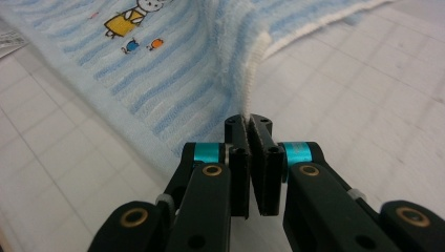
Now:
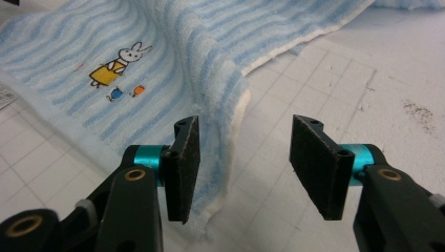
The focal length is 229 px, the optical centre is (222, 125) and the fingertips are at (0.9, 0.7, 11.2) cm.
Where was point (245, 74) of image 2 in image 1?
[286, 43]
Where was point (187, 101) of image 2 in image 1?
[210, 59]
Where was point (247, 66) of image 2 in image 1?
[290, 33]
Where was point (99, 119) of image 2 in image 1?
[111, 71]
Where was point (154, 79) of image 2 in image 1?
[175, 32]
